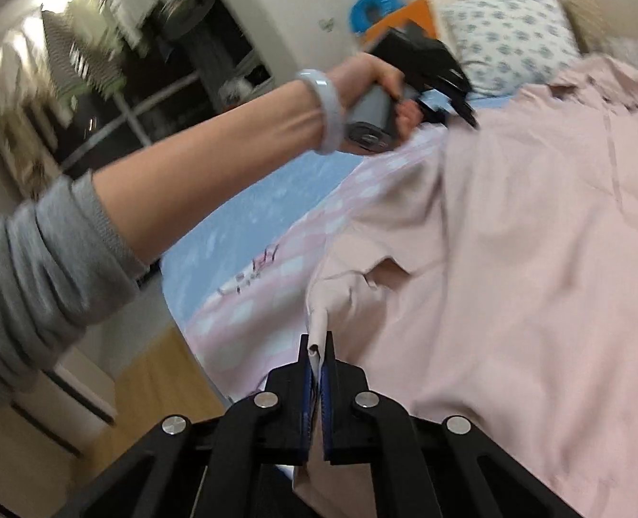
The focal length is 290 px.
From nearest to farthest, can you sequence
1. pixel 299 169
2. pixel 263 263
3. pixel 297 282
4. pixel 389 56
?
pixel 389 56 → pixel 297 282 → pixel 263 263 → pixel 299 169

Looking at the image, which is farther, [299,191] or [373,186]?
[299,191]

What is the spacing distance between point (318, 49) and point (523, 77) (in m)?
1.17

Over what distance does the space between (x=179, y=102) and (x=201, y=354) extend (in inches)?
113.25

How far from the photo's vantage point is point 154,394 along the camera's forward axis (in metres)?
1.08

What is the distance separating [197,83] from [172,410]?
282.5 centimetres

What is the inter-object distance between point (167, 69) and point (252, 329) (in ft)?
9.86

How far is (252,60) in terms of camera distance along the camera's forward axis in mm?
2195

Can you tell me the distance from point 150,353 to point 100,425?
1.720ft

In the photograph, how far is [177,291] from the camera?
0.55 m

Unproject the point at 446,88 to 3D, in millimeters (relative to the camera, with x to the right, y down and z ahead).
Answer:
(129, -175, 242)

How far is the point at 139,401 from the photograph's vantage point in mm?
1084

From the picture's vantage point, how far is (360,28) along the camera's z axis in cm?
116.5

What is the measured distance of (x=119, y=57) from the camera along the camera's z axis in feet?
5.07

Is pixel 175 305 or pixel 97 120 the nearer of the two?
pixel 175 305

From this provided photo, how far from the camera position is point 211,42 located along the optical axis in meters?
2.26

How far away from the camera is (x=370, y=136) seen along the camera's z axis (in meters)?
0.20

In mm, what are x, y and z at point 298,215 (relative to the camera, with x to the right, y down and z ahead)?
(-38, -80, 539)

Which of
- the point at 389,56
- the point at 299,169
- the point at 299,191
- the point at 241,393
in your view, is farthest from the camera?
the point at 299,169

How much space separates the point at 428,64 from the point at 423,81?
0.060 ft

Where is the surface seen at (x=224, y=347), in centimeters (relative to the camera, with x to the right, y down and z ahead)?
(-11.5, 10.6, 33.2)

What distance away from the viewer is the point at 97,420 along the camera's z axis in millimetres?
986

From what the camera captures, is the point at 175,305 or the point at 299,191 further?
the point at 299,191
